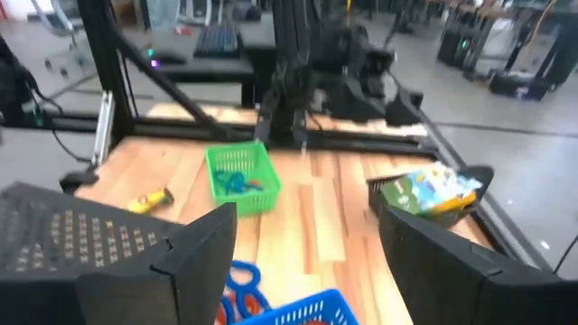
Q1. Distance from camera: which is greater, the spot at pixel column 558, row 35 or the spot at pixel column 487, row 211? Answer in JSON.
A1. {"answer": "spot at pixel column 558, row 35"}

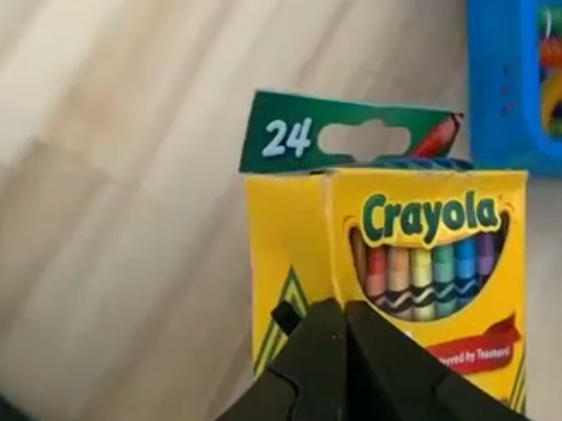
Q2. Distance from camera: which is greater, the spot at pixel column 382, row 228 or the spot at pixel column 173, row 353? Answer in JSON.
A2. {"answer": "spot at pixel column 173, row 353"}

